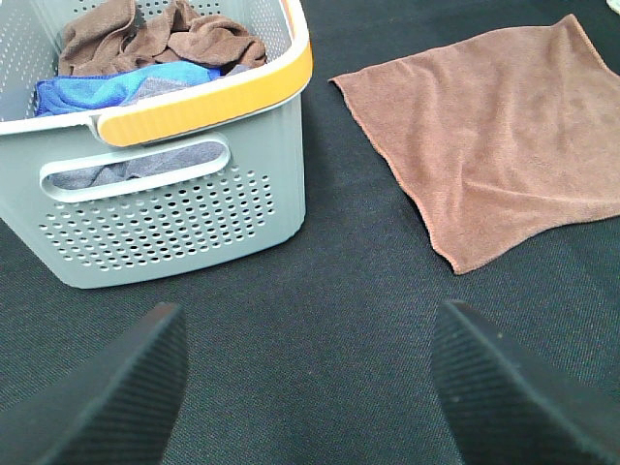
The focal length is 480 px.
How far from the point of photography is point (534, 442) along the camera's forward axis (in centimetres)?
7.4

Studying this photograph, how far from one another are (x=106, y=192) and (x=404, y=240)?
257 millimetres

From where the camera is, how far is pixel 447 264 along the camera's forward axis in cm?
42.2

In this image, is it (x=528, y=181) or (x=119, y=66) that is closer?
(x=528, y=181)

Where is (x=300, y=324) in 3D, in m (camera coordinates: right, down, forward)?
(-0.006, 0.093, 0.392)

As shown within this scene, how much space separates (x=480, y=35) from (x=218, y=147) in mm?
474

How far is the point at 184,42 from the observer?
0.552 meters

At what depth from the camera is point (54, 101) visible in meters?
0.476

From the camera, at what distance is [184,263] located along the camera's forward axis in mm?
408

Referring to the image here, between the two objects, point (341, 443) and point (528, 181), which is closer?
point (341, 443)

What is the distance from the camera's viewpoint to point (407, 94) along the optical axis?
0.582 meters

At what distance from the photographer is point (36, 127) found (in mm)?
269

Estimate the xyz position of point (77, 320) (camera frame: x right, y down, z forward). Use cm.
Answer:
(-19.3, 9.2, 40.5)

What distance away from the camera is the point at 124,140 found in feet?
0.933

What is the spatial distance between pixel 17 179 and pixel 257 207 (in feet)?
0.542

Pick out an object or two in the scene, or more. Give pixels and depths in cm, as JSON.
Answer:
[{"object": "grey basket", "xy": [175, 203], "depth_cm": 35.2}]

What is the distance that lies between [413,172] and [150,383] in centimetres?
42.8

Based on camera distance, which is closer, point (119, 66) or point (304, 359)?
point (304, 359)
